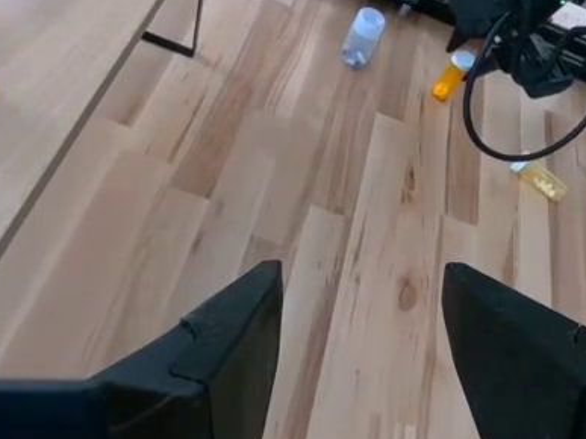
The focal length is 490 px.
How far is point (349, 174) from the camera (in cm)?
49.9
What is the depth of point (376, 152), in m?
0.524
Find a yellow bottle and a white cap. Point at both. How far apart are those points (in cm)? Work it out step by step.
Yellow bottle: pixel (447, 76), depth: about 58.2 cm
White cap: pixel (370, 20), depth: about 53.3 cm
Offset across the image: about 10.8 cm
Depth offset = 58.2 - 53.3 = 4.9 cm
Straight-line distance = sqrt(offset across the image^2 + depth offset^2) = sqrt(10.8^2 + 4.9^2) = 11.9 cm
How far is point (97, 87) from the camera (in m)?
0.288
